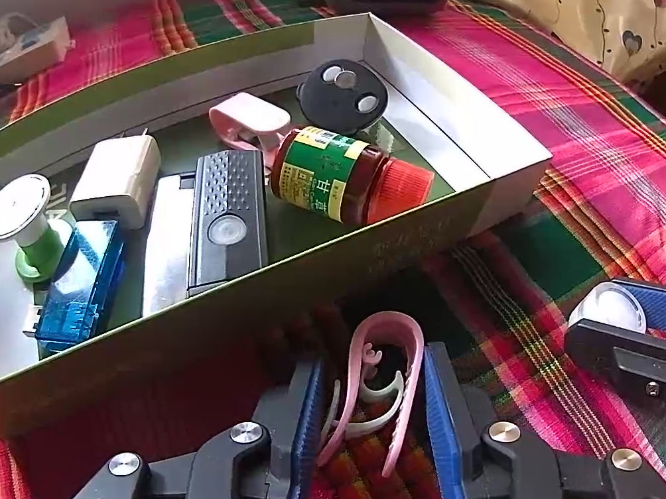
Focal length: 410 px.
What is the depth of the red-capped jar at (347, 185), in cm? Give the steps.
True size ≈ 3.0 cm
Edges: (335, 220), (364, 142)
Apparent size = √((364 - 335)² + (220 - 142)²) = 83 px
Depth = focal length × true size / apparent size = 410 × 3.0 / 83 = 14.8 cm
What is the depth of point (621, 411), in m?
0.12
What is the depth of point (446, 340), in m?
0.14
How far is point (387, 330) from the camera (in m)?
0.12
